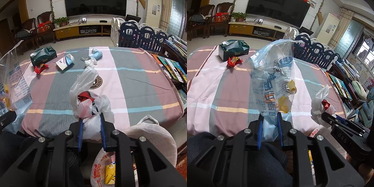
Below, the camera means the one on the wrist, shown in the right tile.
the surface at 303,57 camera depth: 172.5 cm
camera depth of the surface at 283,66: 10.7 cm
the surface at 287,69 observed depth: 11.3 cm
